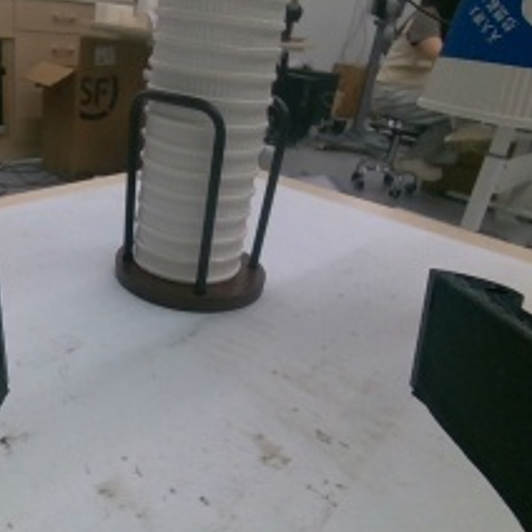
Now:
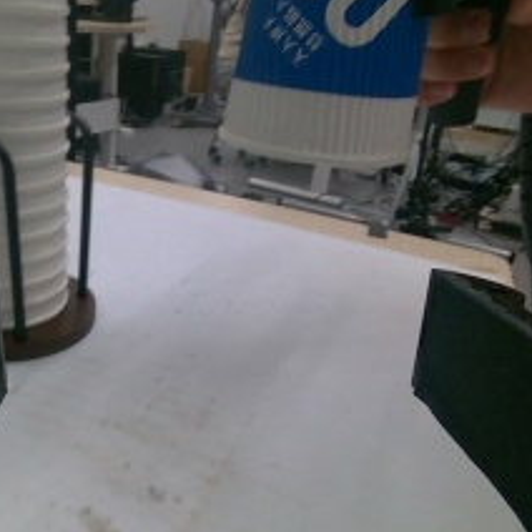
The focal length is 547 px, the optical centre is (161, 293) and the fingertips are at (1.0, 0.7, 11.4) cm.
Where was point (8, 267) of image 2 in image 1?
[201, 224]
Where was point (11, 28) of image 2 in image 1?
[242, 10]
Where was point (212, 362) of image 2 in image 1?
[375, 342]
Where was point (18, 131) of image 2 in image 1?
[232, 102]
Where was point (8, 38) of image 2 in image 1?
[239, 19]
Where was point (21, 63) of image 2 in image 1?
[245, 42]
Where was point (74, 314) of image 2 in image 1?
[244, 282]
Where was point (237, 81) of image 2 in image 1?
[440, 57]
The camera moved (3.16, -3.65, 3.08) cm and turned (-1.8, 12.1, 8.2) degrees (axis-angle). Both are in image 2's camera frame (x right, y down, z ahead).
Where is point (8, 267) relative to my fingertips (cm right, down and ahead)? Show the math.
Same point in image 1: (201, 224)
Lens distortion: small
With the camera's turn undone = (201, 224) rotated by (1.8, -12.1, -8.2) degrees = (74, 209)
Disparity in x = 74 - 8 = 66 px
Pixels from centre = 74 - 161 = -87 px
Depth = (focal length · move right - pixels from centre · move ahead) / disparity = (547 · 3.16 - (-87) · 3.08) / 66 = (1728.52 - (-267.96)) / 66 = 1996.48 / 66 = 30.2 cm
Right of the camera = (x - centre x) · depth / focal length = (8 - 161) · 30.2 / 547 = -8.4 cm
Down from the camera = (y - centre y) · depth / focal length = (267 - 293) · 30.2 / 547 = -1.4 cm
Offset = (right, down, depth) - fingertips = (-8.4, -1.4, 30.2) - (1.0, 0.7, 11.4) = (-9.4, -2.1, 18.8) cm
Between the fingers? no
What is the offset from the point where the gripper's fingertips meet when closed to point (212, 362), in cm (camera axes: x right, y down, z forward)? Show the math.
Same point in image 1: (375, 342)
Lens distortion: small
With the camera's turn undone = (375, 342) rotated by (1.8, -12.1, -8.2) degrees = (254, 301)
Disparity in y = 301 - 362 = -61 px
Pixels from centre = 301 - 293 = 8 px
Depth = (focal length · move down - pixels from centre · move ahead) / disparity = (547 · (-3.65) - 8 · 3.08) / (-61) = (-1996.55 - 24.64) / (-61) = -2021.19 / (-61) = 33.1 cm
Right of the camera = (x - centre x) · depth / focal length = (212 - 161) · 33.1 / 547 = 3.1 cm
Down from the camera = (y - centre y) · depth / focal length = (362 - 293) · 33.1 / 547 = 4.2 cm
Offset = (right, down, depth) - fingertips = (3.1, 4.2, 33.1) - (1.0, 0.7, 11.4) = (2.1, 3.5, 21.7) cm
Between the fingers? no
